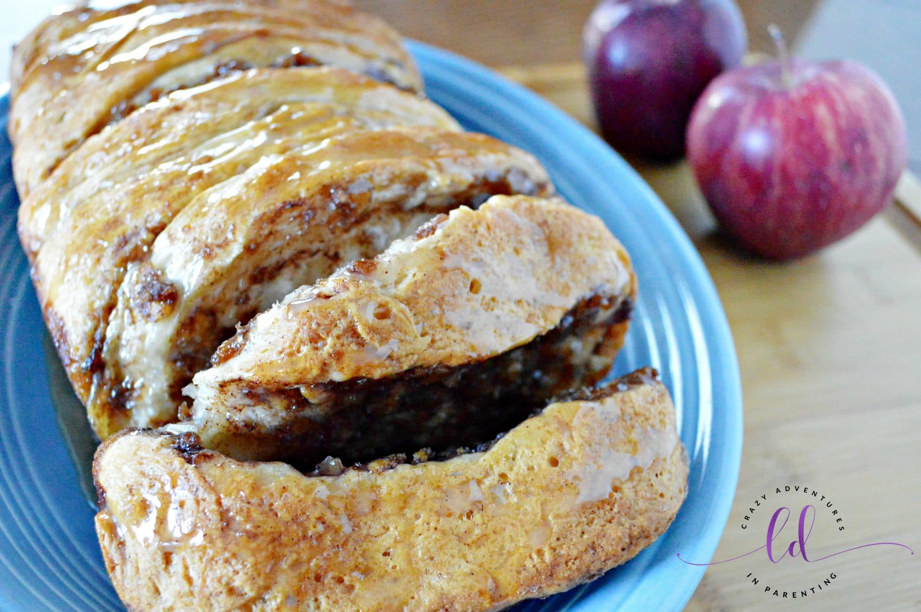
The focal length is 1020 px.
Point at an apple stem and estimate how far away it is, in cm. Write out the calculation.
Pixel: (782, 55)
Opposite edges: (773, 24), (789, 86)
Apparent size = √((789 - 773)² + (86 - 24)²) = 64 px
Real size ≈ 2.2 cm
Distance from the camera = focal length × real size / apparent size = 1020 × 2.2 / 64 = 35.1 cm
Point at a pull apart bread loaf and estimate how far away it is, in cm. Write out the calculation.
Pixel: (424, 340)
Opposite edges: (195, 424), (626, 262)
Apparent size = √((626 - 195)² + (424 - 262)²) = 460 px
Real size ≈ 10.6 cm
Distance from the camera = focal length × real size / apparent size = 1020 × 10.6 / 460 = 23.5 cm
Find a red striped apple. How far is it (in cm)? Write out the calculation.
Pixel: (796, 153)
Opposite edges: (694, 173), (904, 131)
Apparent size = √((904 - 694)² + (173 - 131)²) = 214 px
Real size ≈ 7.2 cm
Distance from the camera = focal length × real size / apparent size = 1020 × 7.2 / 214 = 34.3 cm
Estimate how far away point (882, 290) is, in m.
0.363
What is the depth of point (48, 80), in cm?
28.2
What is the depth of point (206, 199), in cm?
24.4
